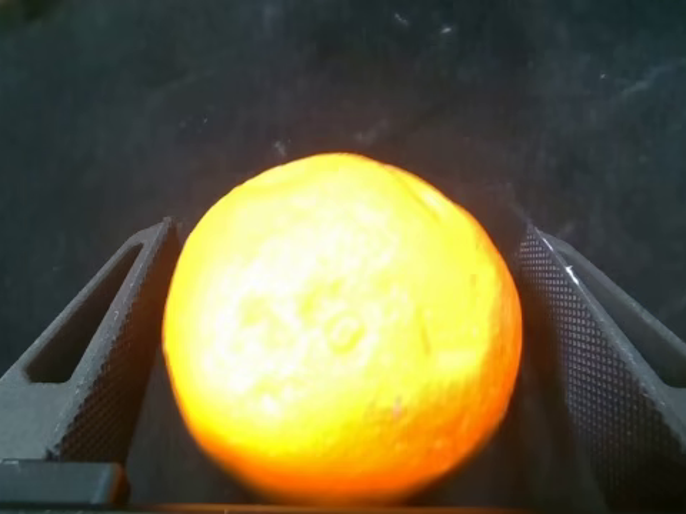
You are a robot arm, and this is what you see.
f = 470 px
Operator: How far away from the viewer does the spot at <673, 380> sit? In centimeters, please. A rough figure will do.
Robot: ~8 centimeters
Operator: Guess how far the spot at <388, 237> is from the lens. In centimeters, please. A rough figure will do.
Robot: ~8 centimeters
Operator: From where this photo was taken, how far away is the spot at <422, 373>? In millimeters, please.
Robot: ~71 millimeters
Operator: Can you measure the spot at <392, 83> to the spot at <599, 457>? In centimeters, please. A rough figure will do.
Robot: ~12 centimeters
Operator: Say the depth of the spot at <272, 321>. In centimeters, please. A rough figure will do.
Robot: ~7 centimeters
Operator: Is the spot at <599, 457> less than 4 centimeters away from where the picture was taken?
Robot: no
